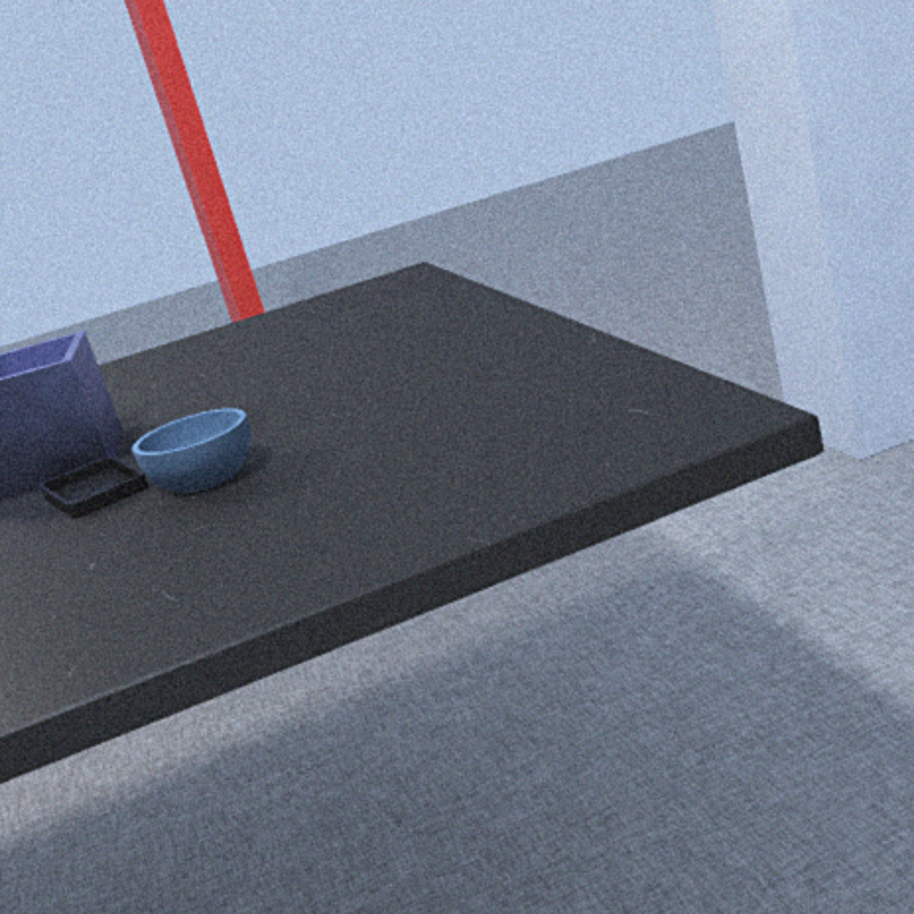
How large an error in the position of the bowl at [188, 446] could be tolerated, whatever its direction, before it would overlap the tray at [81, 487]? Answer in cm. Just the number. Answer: 1.3
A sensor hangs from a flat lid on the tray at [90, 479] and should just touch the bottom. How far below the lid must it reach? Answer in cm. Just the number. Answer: 1.0
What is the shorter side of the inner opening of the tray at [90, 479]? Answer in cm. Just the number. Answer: 6.0
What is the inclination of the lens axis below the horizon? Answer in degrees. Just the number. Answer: 19
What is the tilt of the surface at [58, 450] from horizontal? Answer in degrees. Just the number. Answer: 90
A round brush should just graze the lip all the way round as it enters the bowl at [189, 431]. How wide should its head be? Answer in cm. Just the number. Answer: 8.3
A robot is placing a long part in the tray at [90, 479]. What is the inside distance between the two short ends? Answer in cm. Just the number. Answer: 8.8
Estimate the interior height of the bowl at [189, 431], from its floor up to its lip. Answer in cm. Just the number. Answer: 3.4
